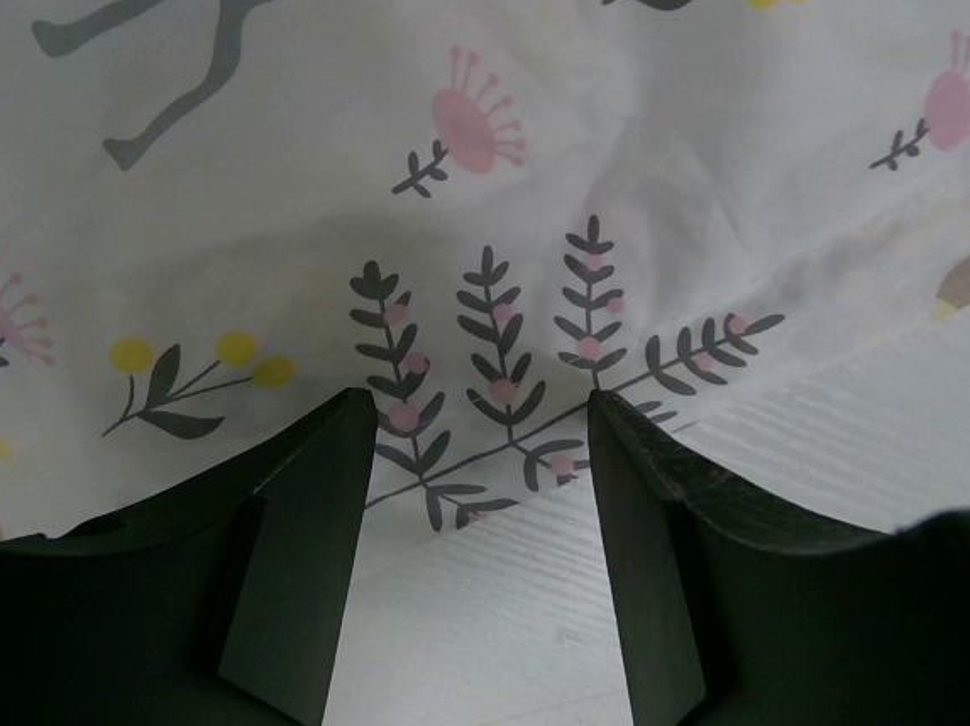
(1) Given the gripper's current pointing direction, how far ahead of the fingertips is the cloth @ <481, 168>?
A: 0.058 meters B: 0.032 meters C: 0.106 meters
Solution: B
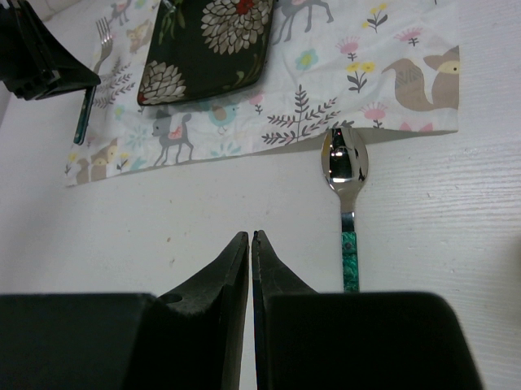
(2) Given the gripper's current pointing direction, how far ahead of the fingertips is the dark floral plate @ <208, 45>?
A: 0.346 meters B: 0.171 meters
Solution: A
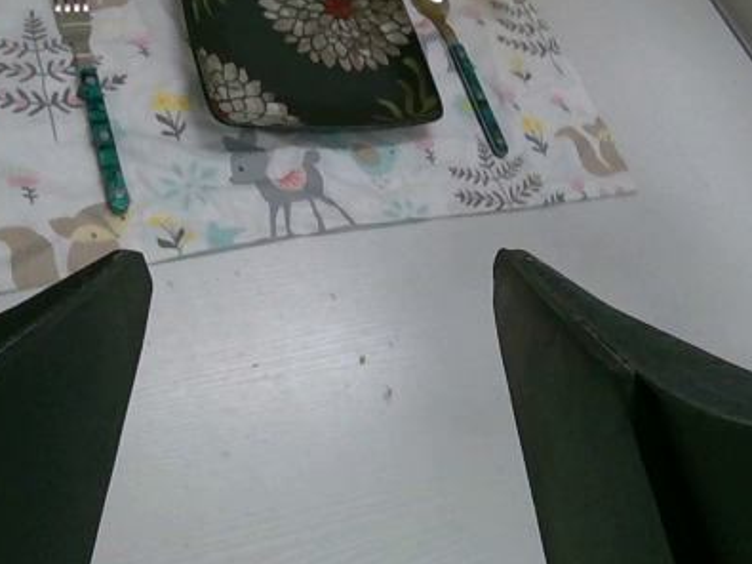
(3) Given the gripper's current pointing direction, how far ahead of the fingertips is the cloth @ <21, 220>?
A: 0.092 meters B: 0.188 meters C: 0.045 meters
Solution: B
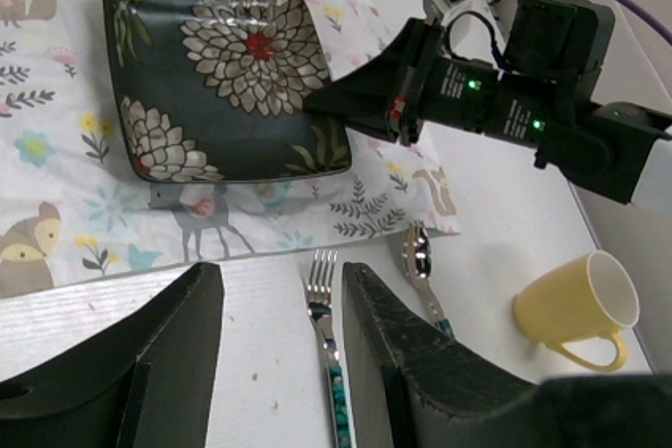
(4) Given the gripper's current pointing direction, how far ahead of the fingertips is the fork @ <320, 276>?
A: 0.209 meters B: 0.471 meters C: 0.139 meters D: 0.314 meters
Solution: A
